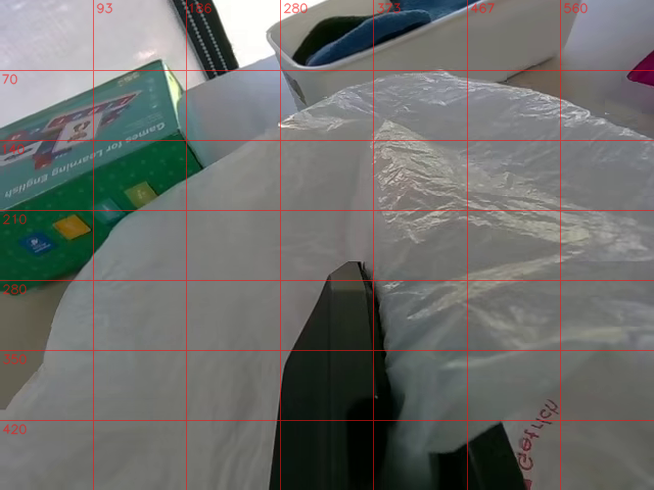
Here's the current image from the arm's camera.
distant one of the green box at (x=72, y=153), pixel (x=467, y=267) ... The green box at (x=72, y=153).
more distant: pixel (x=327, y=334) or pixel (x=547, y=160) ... Pixel (x=547, y=160).
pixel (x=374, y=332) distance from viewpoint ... 68 millimeters.
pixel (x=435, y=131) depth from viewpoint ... 135 millimeters.
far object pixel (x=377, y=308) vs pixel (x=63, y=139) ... Pixel (x=63, y=139).
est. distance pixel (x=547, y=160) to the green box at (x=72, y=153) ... 341 millimeters.
